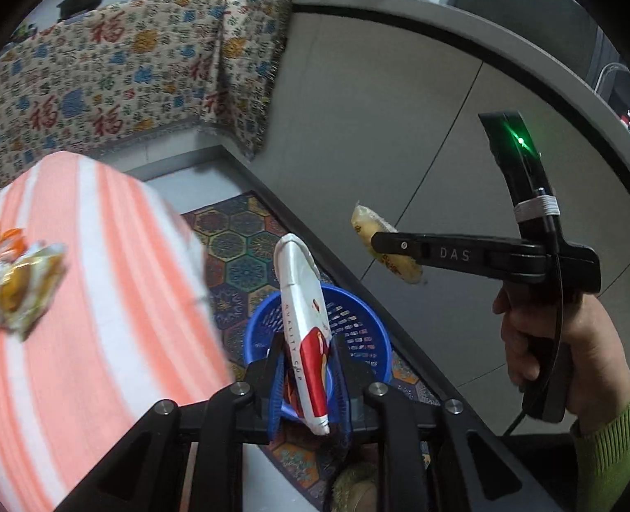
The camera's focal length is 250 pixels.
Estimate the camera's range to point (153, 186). 0.885 meters
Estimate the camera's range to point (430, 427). 0.059 meters
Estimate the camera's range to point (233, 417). 0.059 meters
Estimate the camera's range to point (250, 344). 0.353 meters
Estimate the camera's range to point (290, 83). 0.586 meters
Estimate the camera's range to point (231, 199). 0.943 meters
